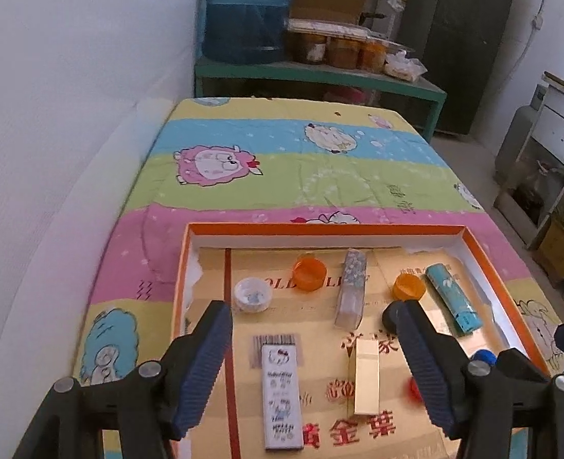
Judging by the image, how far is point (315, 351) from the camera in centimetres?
22.8

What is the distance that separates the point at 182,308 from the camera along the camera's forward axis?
231 millimetres

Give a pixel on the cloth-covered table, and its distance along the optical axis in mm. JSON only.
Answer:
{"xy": [300, 152], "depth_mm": 464}

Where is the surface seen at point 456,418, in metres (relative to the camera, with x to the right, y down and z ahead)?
(0.041, 0.047, 0.059)

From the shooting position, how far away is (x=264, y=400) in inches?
7.43

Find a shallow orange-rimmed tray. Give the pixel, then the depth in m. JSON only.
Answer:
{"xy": [320, 229], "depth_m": 0.300}

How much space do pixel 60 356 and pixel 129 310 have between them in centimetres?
7.6

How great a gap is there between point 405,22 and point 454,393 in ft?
7.434

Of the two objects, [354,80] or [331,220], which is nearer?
[331,220]

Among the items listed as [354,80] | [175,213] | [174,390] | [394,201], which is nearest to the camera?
[174,390]

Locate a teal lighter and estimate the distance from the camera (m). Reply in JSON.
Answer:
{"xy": [452, 299], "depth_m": 0.261}

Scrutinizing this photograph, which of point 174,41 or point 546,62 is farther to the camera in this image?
point 546,62

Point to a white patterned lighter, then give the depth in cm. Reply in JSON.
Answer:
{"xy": [282, 394], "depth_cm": 19.2}

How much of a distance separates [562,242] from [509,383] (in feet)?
4.524

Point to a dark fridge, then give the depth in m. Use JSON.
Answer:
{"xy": [470, 23], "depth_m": 1.397}

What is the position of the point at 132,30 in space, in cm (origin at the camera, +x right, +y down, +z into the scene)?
(-19.9, -24.8, 31.2)

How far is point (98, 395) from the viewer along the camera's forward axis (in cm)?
7.1

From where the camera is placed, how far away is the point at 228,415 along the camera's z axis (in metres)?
0.188

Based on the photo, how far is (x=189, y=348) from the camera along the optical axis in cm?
9.1

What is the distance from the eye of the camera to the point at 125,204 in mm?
358

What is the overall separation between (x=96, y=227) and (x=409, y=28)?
7.003ft

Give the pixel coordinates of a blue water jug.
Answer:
(248,2)

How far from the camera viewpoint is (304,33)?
32.66 inches
